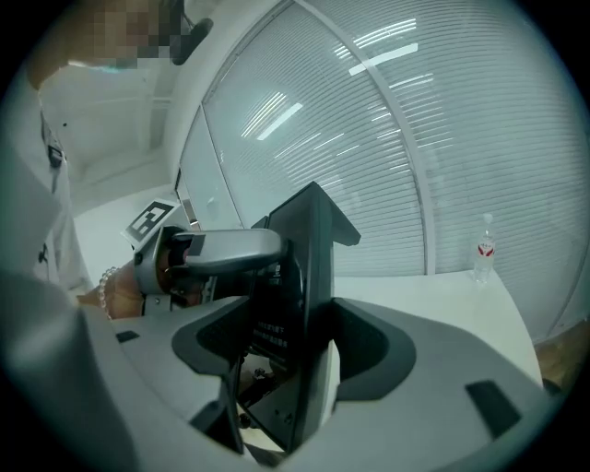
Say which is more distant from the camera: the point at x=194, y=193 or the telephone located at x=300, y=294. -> point at x=194, y=193
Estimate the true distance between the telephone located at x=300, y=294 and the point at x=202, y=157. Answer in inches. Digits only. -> 63.1
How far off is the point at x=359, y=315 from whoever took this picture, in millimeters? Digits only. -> 74
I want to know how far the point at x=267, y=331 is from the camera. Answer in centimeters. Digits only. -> 10.3
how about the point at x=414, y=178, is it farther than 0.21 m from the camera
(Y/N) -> Y
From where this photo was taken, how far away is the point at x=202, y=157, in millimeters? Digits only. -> 1130
